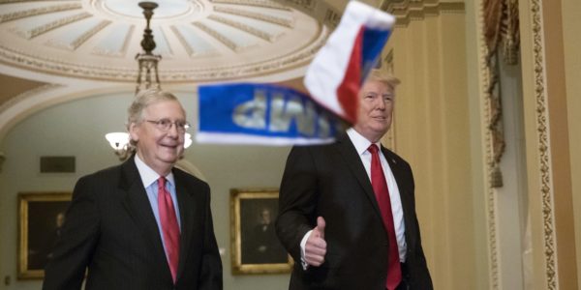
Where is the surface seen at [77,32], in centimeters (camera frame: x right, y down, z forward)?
(-322, -171, 1274)

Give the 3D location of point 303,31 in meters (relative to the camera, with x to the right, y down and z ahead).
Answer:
(0.20, -1.71, 12.66)

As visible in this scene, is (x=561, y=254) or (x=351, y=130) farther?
(x=561, y=254)

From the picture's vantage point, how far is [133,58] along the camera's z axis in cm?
1421

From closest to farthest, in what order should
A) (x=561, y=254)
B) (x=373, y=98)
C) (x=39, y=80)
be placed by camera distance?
(x=373, y=98)
(x=561, y=254)
(x=39, y=80)

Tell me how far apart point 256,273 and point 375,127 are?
40.6ft

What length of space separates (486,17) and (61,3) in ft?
23.2

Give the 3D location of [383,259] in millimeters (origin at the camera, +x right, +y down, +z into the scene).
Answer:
(348, 428, 3133)

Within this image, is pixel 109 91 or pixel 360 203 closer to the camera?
pixel 360 203

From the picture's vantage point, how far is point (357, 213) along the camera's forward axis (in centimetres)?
314

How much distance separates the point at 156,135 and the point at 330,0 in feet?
18.7

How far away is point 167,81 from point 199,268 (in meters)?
11.8

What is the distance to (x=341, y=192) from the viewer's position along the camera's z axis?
10.4ft

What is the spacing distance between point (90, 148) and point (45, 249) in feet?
6.57

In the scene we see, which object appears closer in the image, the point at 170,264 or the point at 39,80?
the point at 170,264

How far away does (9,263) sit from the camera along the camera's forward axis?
14906mm

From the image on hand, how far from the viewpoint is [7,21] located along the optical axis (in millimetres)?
11938

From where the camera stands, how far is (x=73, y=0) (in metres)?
11.1

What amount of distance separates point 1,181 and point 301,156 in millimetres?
12907

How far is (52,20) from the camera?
39.6ft

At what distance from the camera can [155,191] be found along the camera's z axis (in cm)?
334

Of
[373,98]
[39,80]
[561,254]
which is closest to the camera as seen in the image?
[373,98]

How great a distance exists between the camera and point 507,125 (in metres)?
5.79
